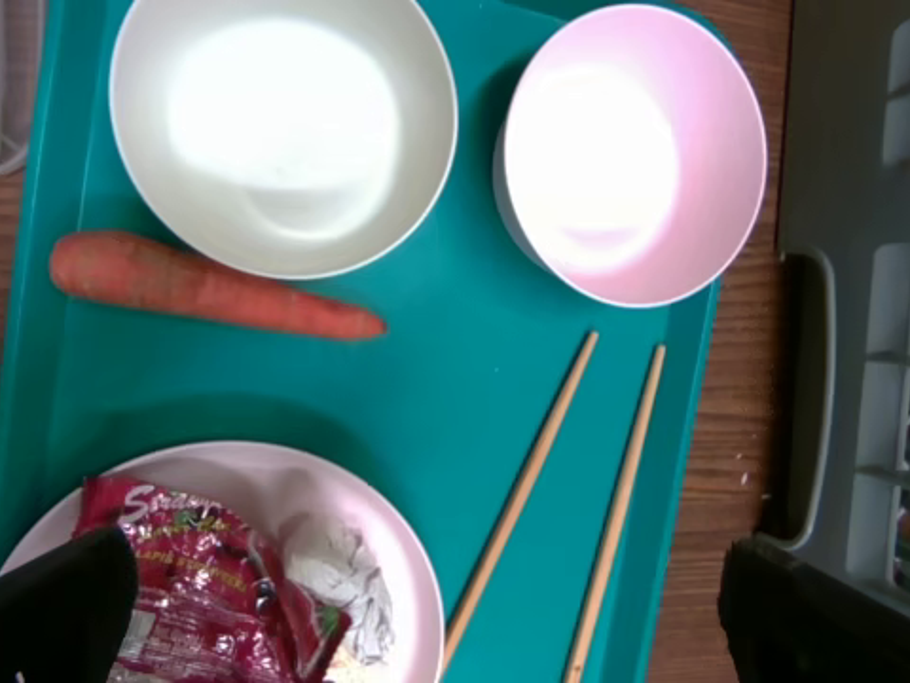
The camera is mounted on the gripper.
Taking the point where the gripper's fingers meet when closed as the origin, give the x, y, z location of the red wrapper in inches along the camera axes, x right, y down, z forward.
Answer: (-3.1, 3.1, 5.9)
